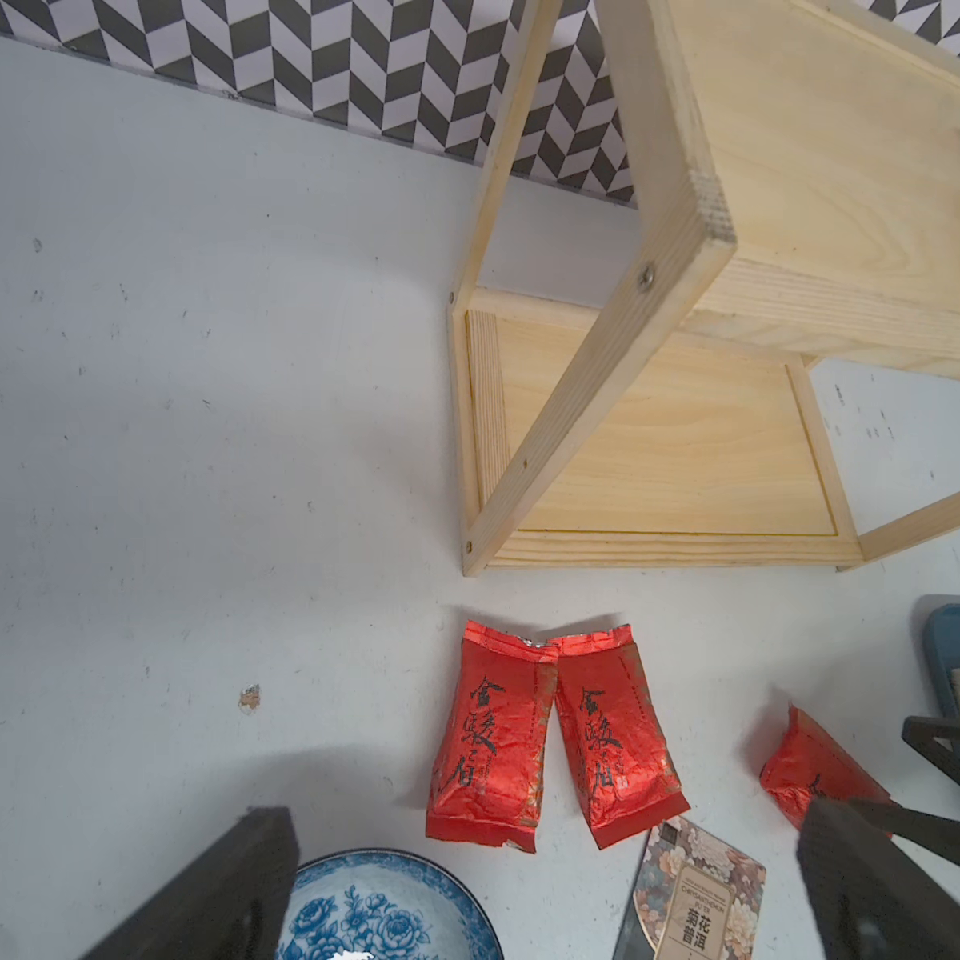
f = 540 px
The red pkt located at <484, 791> has a width of 50 millimetres.
